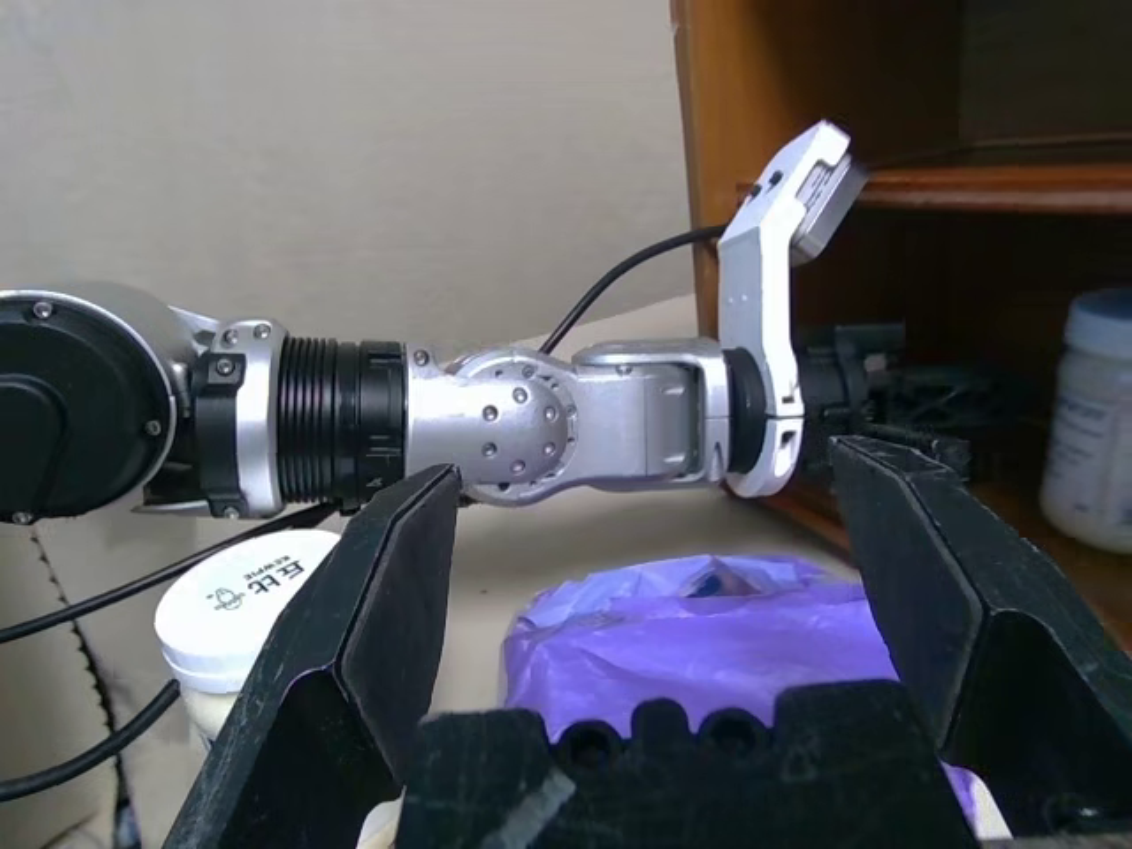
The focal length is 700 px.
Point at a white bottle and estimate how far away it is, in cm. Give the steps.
Location: (1086, 487)
Opposite edges: (1086, 294), (1086, 542)
Size in the image = 542 − 294 = 248 px
Real size ≈ 9.6 cm
Depth = focal length × real size / size in the image = 700 × 9.6 / 248 = 27.1 cm
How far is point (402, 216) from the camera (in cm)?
89.7
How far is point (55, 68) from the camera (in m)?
0.723
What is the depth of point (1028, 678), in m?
0.066
